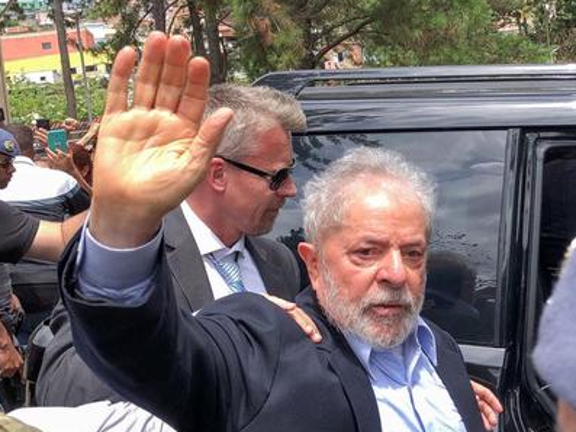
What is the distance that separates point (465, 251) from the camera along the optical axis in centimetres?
242

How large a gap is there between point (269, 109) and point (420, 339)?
837 millimetres

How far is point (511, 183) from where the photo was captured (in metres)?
2.40

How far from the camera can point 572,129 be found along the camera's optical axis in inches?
94.1

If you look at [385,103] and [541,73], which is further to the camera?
[541,73]

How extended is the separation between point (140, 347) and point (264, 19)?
29.3 feet

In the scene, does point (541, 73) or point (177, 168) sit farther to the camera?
point (541, 73)

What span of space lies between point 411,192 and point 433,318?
0.55 metres

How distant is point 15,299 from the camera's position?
3.98m

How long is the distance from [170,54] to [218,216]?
1.09 m

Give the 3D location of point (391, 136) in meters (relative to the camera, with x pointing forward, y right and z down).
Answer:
(2.51, 0.29, -0.23)

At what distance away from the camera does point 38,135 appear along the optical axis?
27.1 feet

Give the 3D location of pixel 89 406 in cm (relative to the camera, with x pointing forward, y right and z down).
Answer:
(177, -40, 38)

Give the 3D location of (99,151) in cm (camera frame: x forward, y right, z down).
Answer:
(139, -30, -10)

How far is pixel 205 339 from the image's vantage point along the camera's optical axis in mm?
1644

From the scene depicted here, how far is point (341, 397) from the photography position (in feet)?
5.78

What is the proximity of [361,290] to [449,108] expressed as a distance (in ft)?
2.54

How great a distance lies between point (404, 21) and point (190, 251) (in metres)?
8.43

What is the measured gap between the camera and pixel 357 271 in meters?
1.98

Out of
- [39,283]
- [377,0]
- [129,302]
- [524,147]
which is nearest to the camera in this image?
[129,302]

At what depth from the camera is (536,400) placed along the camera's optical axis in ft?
7.40

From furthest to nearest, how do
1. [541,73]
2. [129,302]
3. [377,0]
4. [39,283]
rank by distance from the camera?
[377,0] > [39,283] > [541,73] > [129,302]

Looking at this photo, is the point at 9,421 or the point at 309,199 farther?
the point at 309,199
